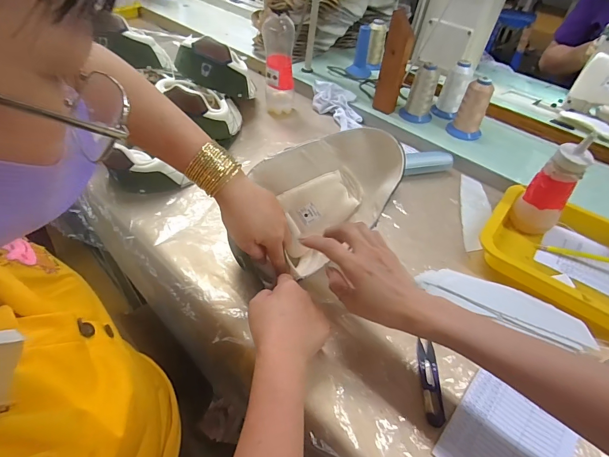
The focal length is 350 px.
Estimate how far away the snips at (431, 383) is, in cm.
40.0
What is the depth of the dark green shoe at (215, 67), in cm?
68.6
